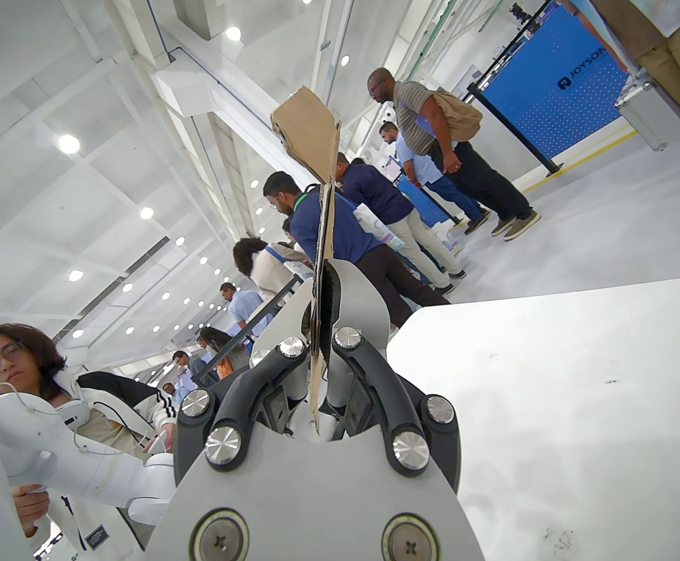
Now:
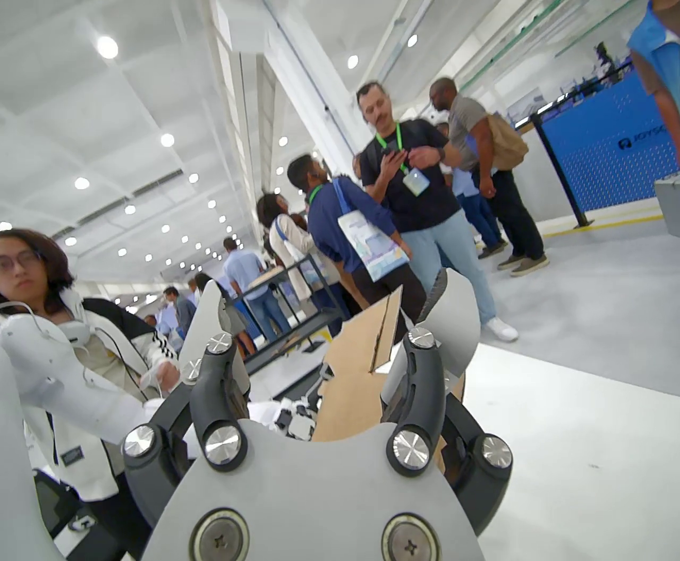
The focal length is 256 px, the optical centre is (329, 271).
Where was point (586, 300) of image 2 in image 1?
[584, 241]
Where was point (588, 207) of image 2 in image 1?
[553, 153]
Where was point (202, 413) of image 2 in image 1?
on the gripper
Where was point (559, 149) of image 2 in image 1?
[509, 110]
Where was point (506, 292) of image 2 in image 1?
[507, 257]
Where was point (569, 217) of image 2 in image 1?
[538, 168]
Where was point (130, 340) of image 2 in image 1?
[133, 406]
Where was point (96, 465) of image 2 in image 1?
[123, 541]
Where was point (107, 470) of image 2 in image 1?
[134, 544]
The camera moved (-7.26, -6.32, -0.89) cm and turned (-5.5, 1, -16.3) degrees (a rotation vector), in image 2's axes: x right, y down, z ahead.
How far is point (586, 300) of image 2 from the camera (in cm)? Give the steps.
Match in image 1: (584, 241)
Lens distortion: too large to triangulate
Estimated depth ≈ 149.2 cm
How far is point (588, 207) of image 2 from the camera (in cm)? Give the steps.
Match in image 1: (553, 153)
Lens distortion: too large to triangulate
Estimated depth ≈ 230.4 cm
